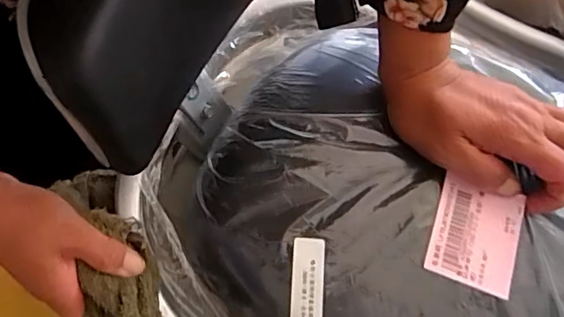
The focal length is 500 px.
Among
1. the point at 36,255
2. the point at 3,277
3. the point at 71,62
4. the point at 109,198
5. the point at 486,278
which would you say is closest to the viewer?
the point at 71,62

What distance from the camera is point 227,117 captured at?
46.3cm

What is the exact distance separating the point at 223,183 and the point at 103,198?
0.390 feet

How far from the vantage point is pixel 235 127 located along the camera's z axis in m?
0.390

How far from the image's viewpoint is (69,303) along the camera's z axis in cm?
33.1

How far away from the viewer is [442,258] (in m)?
0.350

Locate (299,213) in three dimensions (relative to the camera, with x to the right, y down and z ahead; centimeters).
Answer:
(1.1, 3.8, 35.4)

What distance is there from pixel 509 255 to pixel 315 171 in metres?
0.139

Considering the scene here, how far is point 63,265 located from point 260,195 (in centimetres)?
14.0

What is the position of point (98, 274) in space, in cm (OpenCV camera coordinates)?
(-12.7, 7.9, 33.8)

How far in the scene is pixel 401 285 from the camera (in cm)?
34.2

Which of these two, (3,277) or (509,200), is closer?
(509,200)

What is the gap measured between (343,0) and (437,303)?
21.6 cm

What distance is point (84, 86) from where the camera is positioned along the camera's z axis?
0.732 ft

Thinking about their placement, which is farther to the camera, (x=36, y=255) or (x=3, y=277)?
(x=3, y=277)

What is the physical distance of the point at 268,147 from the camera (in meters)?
0.365

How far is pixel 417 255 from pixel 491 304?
53 millimetres

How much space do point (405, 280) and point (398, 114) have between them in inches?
4.53

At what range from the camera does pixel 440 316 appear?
0.337m

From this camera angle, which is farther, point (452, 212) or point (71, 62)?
point (452, 212)

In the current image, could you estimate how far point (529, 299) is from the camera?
0.350 meters

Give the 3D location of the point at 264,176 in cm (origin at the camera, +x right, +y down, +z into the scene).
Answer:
(-1.4, 1.2, 35.9)

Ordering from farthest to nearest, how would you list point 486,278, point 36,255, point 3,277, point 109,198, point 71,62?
1. point 3,277
2. point 109,198
3. point 486,278
4. point 36,255
5. point 71,62
